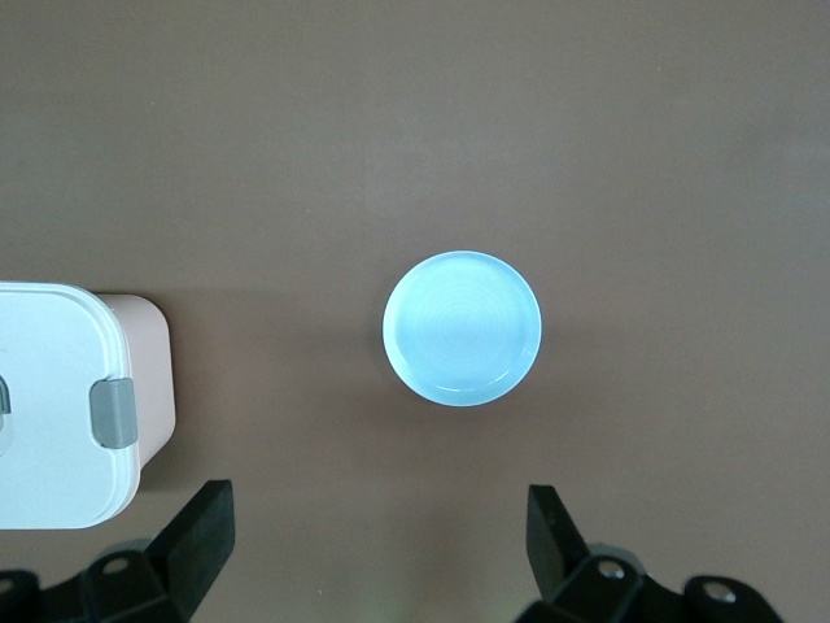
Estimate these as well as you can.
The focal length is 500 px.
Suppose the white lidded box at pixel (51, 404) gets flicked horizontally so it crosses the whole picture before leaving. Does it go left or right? right
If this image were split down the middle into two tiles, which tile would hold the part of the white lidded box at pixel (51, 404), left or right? left
